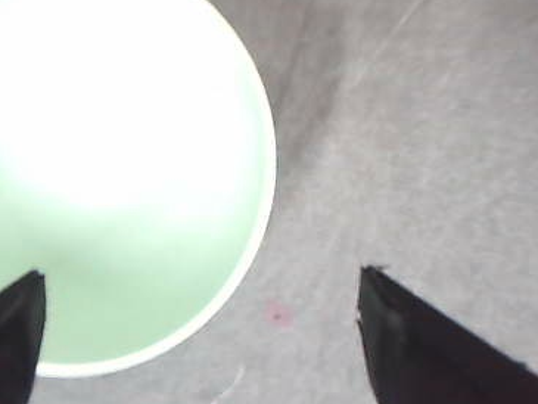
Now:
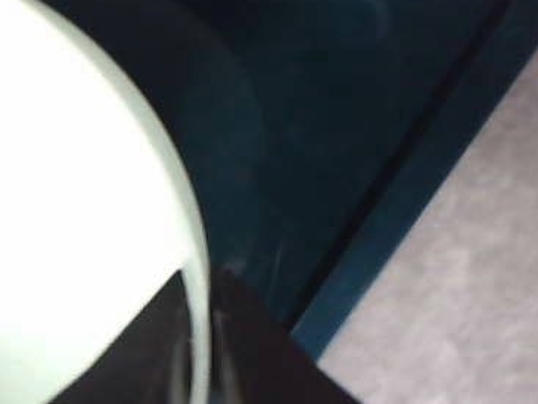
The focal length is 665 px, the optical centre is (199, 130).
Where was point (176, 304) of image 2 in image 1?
on the gripper
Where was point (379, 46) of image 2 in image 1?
out of view
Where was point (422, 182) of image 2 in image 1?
out of view
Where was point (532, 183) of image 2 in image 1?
out of view
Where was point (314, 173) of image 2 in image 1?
out of view
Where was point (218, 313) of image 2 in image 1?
on the gripper
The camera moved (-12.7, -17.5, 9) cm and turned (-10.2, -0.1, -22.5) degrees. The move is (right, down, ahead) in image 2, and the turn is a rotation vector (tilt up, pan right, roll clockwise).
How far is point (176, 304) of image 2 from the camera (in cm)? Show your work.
Same point in image 1: it moves with the camera, so can't triangulate
Depth ≈ 10.8 cm
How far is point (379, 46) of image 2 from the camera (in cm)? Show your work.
Same point in image 1: out of view, so can't triangulate
Depth ≈ 15.3 cm
